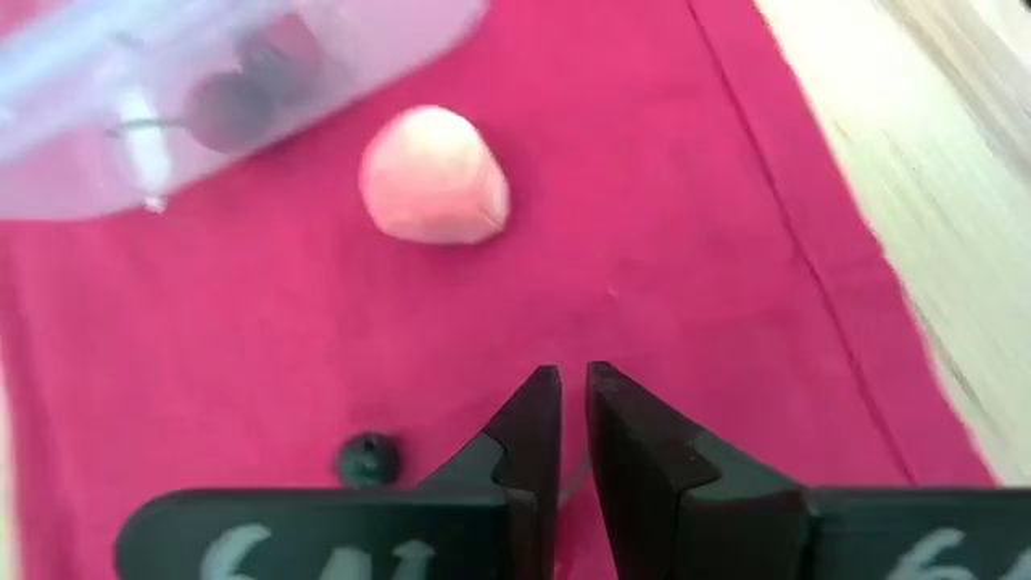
Prompt: Test: the pink fruit width greater than 1.8 cm?
Response: yes

